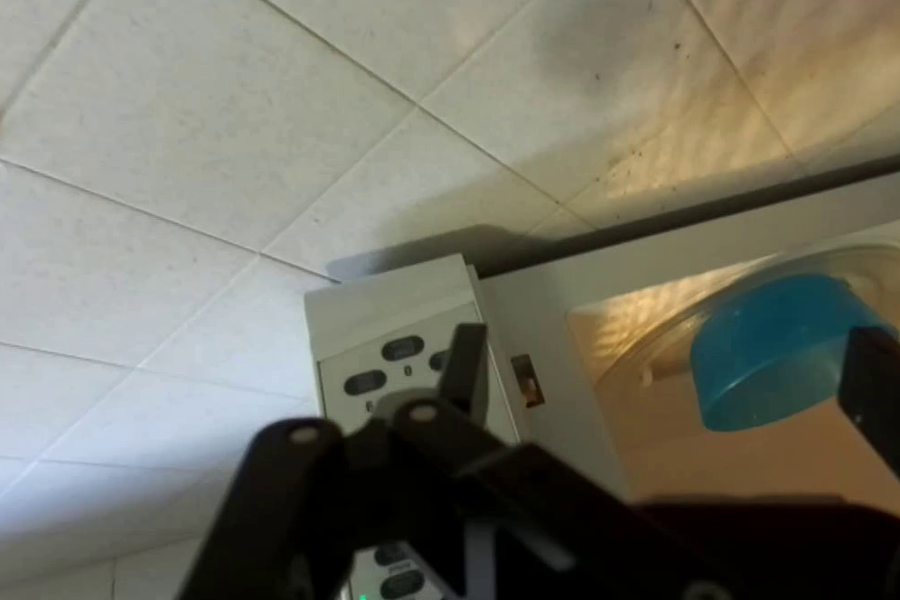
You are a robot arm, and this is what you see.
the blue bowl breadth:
102mm
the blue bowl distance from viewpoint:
339mm
